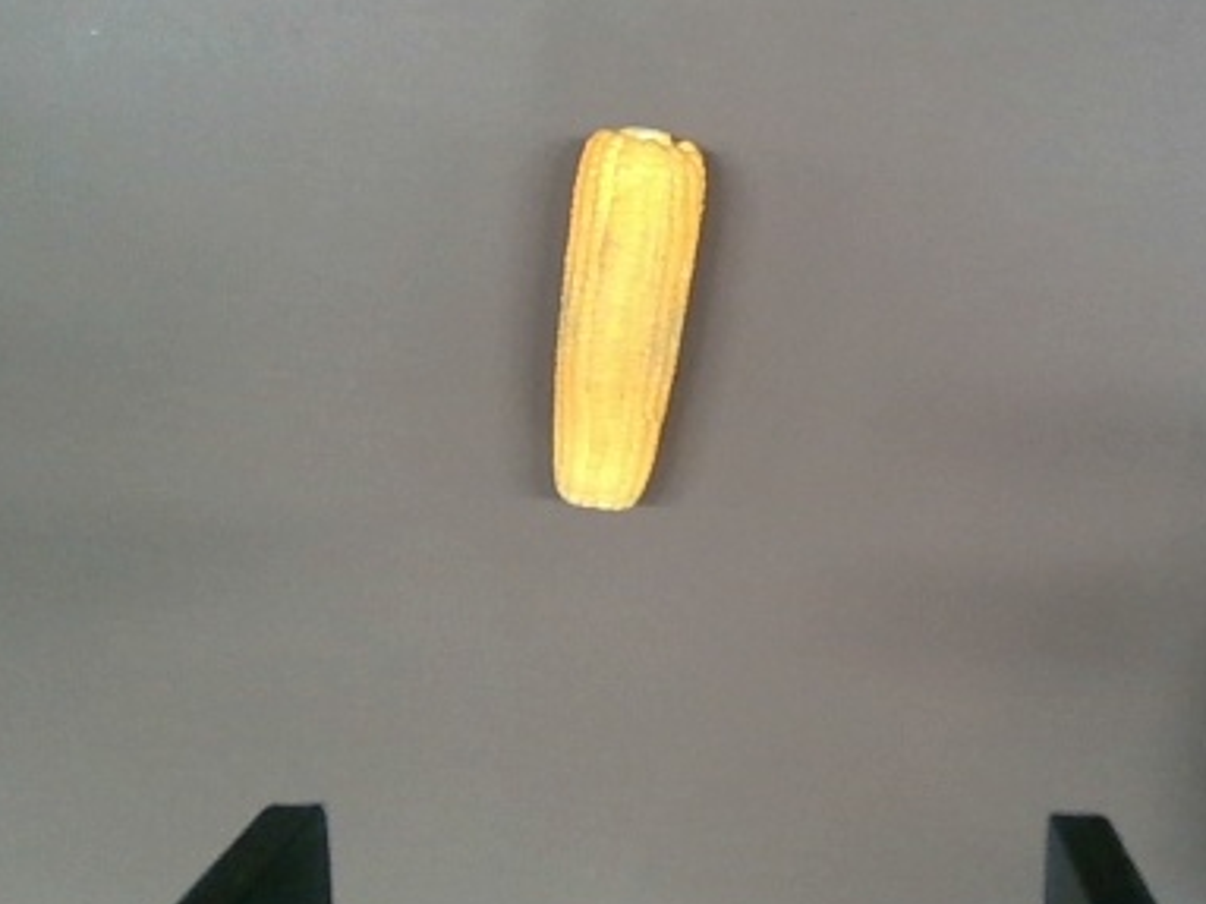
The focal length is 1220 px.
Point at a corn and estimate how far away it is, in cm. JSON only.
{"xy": [640, 181], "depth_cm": 46.7}
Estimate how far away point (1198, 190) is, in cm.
51.8
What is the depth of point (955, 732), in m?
0.567
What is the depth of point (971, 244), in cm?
52.0
